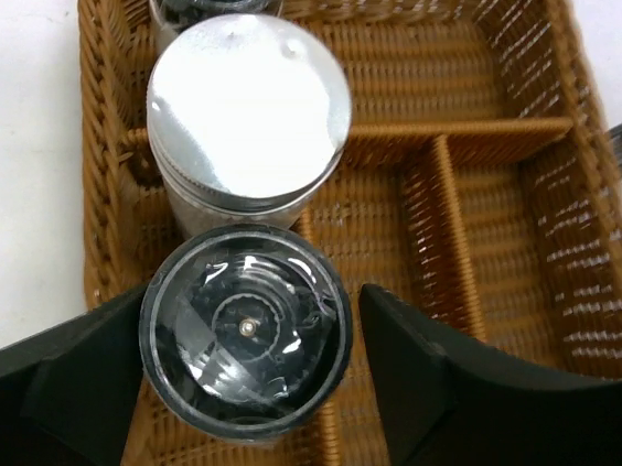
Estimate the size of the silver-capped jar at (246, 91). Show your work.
Physical size ≈ 6.0 cm
Endpoints: (240, 14), (258, 222)
Size in pixels = √((258 - 240)² + (222 - 14)²) = 209 px
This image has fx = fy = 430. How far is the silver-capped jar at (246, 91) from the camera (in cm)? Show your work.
Depth = focal length × physical size / size in pixels = 430 × 6.0 / 209 = 12.3 cm
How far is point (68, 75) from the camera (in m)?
0.28
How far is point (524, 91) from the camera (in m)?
0.29
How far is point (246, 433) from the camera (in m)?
0.12
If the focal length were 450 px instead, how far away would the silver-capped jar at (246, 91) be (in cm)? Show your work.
Depth = focal length × physical size / size in pixels = 450 × 6.0 / 209 = 12.9 cm
